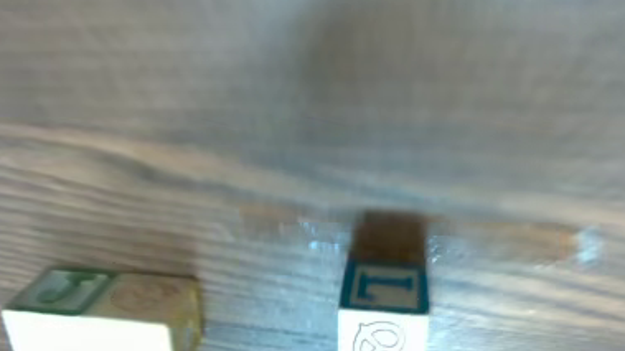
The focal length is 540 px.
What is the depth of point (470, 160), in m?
0.177
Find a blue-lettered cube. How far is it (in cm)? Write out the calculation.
Position in the image: (383, 310)
Edge pixels: (338, 322), (427, 322)
Size in pixels = 427 - 338 = 89 px
Actual size ≈ 2.8 cm
Depth = focal length · actual size / size in pixels = 540 · 2.8 / 89 = 17.0 cm
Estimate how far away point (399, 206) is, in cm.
18.7
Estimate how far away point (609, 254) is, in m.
0.187
